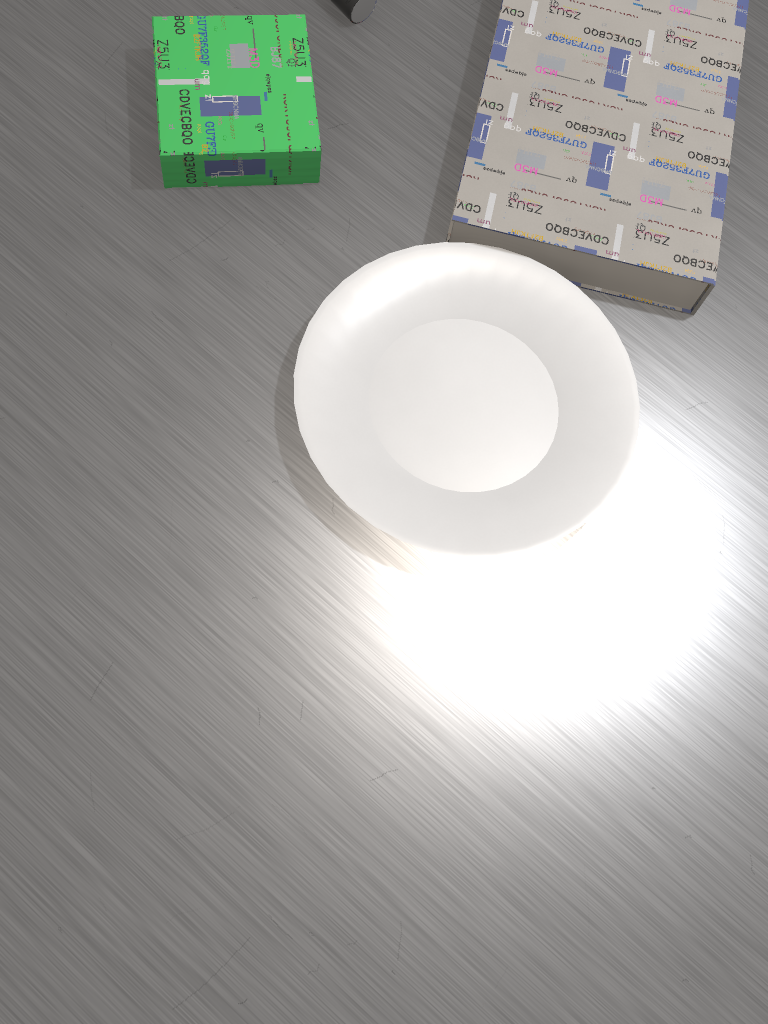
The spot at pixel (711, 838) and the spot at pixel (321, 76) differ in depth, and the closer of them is the spot at pixel (711, 838).
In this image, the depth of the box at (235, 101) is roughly 0.50 m.
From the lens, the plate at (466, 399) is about 0.48 m away.
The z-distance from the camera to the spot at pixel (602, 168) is 0.51 m.
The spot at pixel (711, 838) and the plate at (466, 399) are 0.22 m apart.
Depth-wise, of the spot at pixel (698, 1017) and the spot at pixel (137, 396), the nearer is the spot at pixel (698, 1017).
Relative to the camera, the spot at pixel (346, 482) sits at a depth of 0.45 m.
